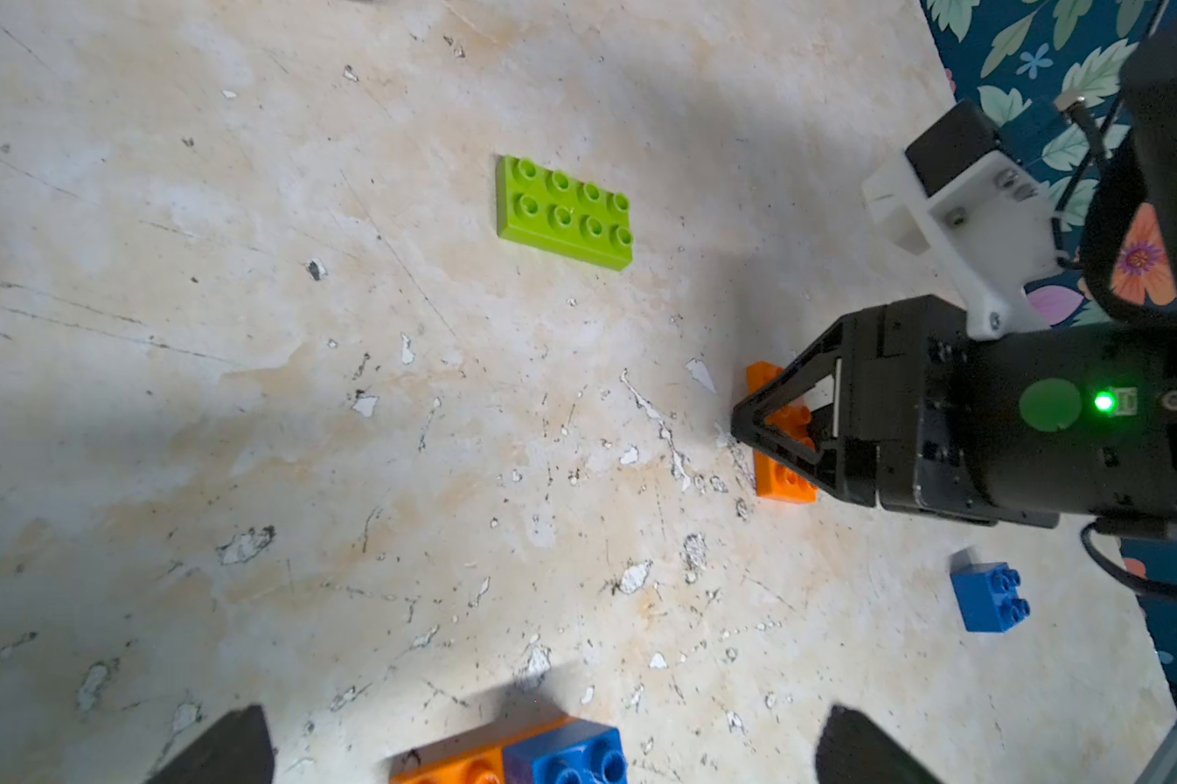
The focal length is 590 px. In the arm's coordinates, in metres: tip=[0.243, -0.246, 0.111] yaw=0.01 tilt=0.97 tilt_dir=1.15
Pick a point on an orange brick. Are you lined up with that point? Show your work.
Orange brick: at (795, 427)
Spot straight below the gripper: (378, 701)
Offset right in the image ≈ 0.164 m
Offset up in the image ≈ 0.099 m
Image right, in the arm's axes = (cos(yaw), sin(yaw)) = (cos(0.01), sin(0.01)) = (1.000, 0.010)
Image up, in the arm's axes = (-sin(yaw), cos(yaw)) = (-0.010, 1.000)
Move = offset right × image right + offset up × image up = 0.164 × (1.000, 0.010) + 0.099 × (-0.010, 1.000) = (0.163, 0.101) m
Target = tip + move = (0.243, -0.246) + (0.163, 0.101) = (0.406, -0.145) m
Distance to move = √(0.163² + 0.101²) = 0.192 m
Lined up (within 0.02 m)? 0.192 ≥ 0.02, so no
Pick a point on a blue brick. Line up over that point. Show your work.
Blue brick: at (567, 769)
Spot straight below the gripper: (378, 701)
Offset right in the image ≈ 0.047 m
Offset up in the image ≈ -0.016 m
Image right, in the arm's axes = (cos(yaw), sin(yaw)) = (cos(0.01), sin(0.01)) = (1.000, 0.010)
Image up, in the arm's axes = (-sin(yaw), cos(yaw)) = (-0.010, 1.000)
Move = offset right × image right + offset up × image up = 0.047 × (1.000, 0.010) + (-0.016) × (-0.010, 1.000) = (0.047, -0.016) m
Target = tip + move = (0.243, -0.246) + (0.047, -0.016) = (0.290, -0.262) m
Distance to move = √(0.047² + (-0.016)²) = 0.050 m
Lined up before moving (within 0.02 m)? 0.050 ≥ 0.02, so no
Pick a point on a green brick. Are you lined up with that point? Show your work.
Green brick: at (561, 216)
Spot straight below the gripper: (378, 701)
Offset right in the image ≈ 0.054 m
Offset up in the image ≈ 0.174 m
Image right, in the arm's axes = (cos(yaw), sin(yaw)) = (cos(0.01), sin(0.01)) = (1.000, 0.010)
Image up, in the arm's axes = (-sin(yaw), cos(yaw)) = (-0.010, 1.000)
Move = offset right × image right + offset up × image up = 0.054 × (1.000, 0.010) + 0.174 × (-0.010, 1.000) = (0.052, 0.175) m
Target = tip + move = (0.243, -0.246) + (0.052, 0.175) = (0.295, -0.071) m
Distance to move = √(0.052² + 0.175²) = 0.183 m
Lined up (within 0.02 m)? 0.183 ≥ 0.02, so no
